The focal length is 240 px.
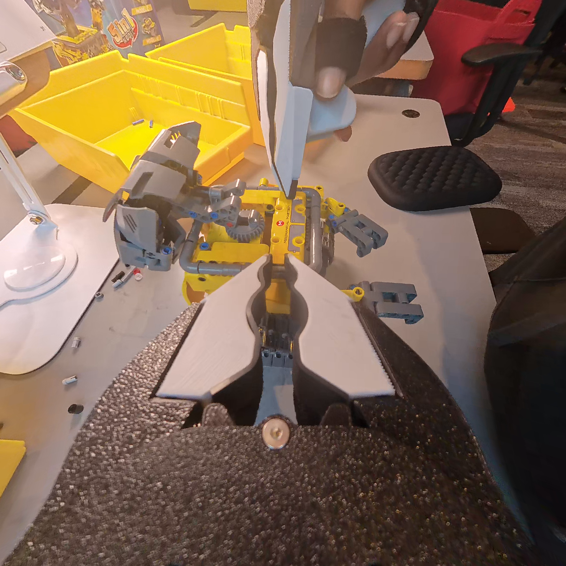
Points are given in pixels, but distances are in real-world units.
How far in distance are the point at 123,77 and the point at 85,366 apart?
1.670ft

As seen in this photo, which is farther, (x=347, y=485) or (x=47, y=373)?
(x=47, y=373)

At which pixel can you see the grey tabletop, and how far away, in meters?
(429, 251), 0.303 meters

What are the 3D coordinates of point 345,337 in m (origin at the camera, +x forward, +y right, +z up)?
(0.082, 0.021, -0.019)

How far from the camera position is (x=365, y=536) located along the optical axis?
1.54 inches

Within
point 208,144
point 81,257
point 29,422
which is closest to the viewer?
point 29,422

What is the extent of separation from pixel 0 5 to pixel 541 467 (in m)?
0.56

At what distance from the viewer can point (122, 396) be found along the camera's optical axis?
6.3cm

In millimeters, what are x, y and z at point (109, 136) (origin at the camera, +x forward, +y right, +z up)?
(453, -331, 279)

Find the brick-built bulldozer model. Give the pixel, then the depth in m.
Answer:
(260,233), 0.172 m

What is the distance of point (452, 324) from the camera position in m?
0.25

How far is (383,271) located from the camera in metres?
0.29

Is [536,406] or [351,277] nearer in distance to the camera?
[536,406]

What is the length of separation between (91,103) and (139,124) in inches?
3.15

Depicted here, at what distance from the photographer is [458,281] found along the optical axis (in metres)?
0.28

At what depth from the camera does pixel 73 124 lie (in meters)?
0.40

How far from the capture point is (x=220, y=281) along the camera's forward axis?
0.534ft

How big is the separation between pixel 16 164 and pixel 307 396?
14.68 inches

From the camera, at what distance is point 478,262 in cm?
29.1
